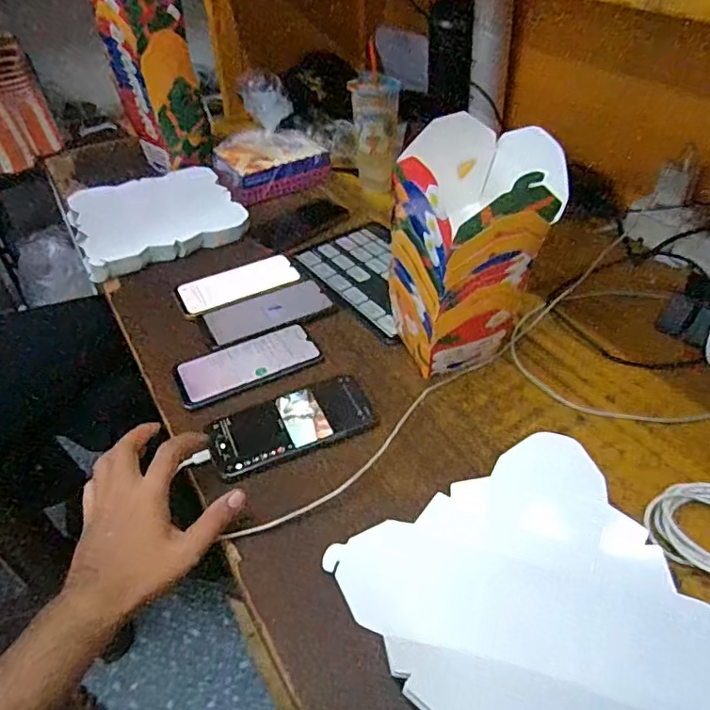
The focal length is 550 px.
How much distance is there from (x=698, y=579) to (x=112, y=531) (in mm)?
483

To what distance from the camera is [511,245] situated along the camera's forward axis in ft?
1.57

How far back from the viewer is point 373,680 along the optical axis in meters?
0.40

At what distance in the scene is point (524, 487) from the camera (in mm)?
491

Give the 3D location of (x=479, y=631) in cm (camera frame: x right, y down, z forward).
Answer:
(10.2, 22.5, 45.1)

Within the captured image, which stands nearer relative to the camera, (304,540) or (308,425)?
(304,540)

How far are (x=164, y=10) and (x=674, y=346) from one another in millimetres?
857

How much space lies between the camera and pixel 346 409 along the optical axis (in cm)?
58.5

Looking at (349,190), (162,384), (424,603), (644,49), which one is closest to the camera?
(424,603)

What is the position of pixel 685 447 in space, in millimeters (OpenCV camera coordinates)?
(327, 92, 549)

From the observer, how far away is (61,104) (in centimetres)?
171.6

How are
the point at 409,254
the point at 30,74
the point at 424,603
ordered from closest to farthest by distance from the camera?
the point at 424,603, the point at 409,254, the point at 30,74

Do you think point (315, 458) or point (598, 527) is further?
point (315, 458)

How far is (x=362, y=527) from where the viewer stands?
49.2cm

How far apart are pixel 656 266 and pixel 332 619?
1.957 feet

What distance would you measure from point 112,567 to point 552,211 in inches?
18.20

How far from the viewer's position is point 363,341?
67.2cm

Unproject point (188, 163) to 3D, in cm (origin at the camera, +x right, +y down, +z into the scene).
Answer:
(-30.1, -34.7, 100.5)

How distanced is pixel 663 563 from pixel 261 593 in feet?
1.07

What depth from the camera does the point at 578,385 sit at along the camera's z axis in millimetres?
616

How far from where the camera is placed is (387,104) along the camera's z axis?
0.86 metres

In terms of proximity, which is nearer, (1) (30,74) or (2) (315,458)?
(2) (315,458)

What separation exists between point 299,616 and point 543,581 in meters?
0.20
